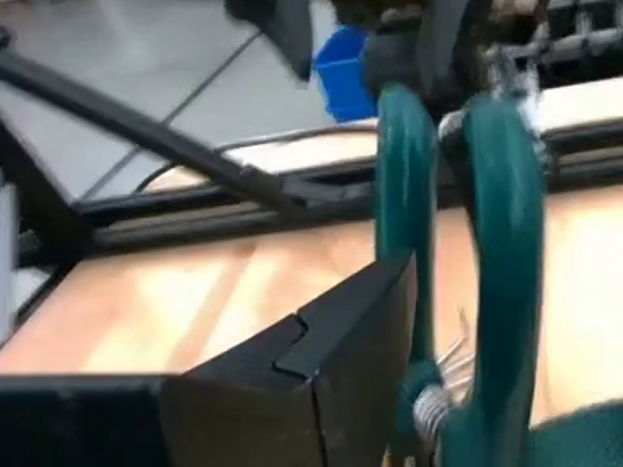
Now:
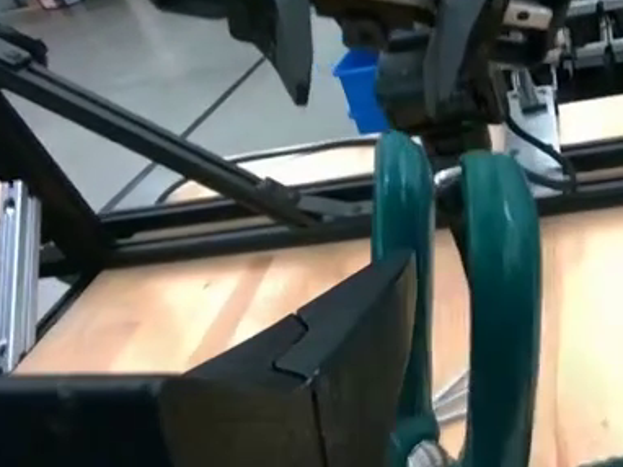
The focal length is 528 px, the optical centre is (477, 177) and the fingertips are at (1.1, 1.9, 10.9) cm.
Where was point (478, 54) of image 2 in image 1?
[470, 35]
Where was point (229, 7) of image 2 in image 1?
out of view
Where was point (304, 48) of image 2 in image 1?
[303, 25]
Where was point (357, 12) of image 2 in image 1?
out of view
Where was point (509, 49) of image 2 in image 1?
[496, 34]
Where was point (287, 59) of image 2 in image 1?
[288, 37]
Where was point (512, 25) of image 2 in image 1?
[500, 9]
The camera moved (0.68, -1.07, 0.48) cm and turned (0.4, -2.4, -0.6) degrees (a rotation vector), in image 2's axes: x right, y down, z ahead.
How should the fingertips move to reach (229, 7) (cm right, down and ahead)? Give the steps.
In image 1: out of view, so can't triangulate
Depth ≈ 21.7 cm
Right of the camera ≈ -10.3 cm
Down from the camera ≈ -7.1 cm
From the fingertips = (right, down, depth) − fingertips = (-10.3, -7.1, 21.7) − (1.1, 1.9, 10.9) = (-11.4, -9.0, 10.8) cm
Between the fingers? no
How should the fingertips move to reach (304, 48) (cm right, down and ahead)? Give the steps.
In image 1: (303, 25)
Lens distortion: small
Without the rotation = (303, 25) rotated by (-0.4, 2.4, 0.6) degrees = (329, 29)
Parallax in x = 329 − 304 = 25 px
Pixels from centre = 329 − 477 = -148 px
Depth = (focal length × move right − pixels from centre × move ahead) / parallax = (528 × 0.68 − (-148) × 0.48) / 25 = (359.04 − (-71.04)) / 25 = 430.08 / 25 = 17.2 cm
Right of the camera = (x − centre x) × depth / focal length = (304 − 477) × 17.2 / 528 = -5.6 cm
Down from the camera = (y − centre y) × depth / focal length = (48 − 177) × 17.2 / 528 = -4.2 cm
From the fingertips = (right, down, depth) − fingertips = (-5.6, -4.2, 17.2) − (1.1, 1.9, 10.9) = (-6.7, -6.1, 6.3) cm
Between the fingers? no
